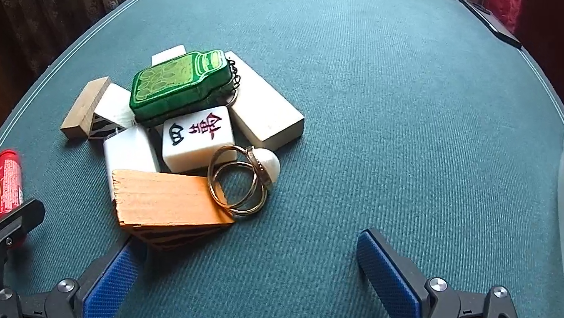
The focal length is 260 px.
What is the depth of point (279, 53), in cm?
20.4
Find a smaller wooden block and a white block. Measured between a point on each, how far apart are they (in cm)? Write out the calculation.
Smaller wooden block: at (76, 124), depth ≈ 16.6 cm
White block: at (192, 137), depth ≈ 13.5 cm
Offset across the image ≈ 10.7 cm
Depth offset = 16.6 - 13.5 = 3.1 cm
Distance = √(offset across the image² + depth offset²) = √(10.7² + 3.1²) = 11.1 cm
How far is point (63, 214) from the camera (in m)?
0.137
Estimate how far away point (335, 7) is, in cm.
25.5
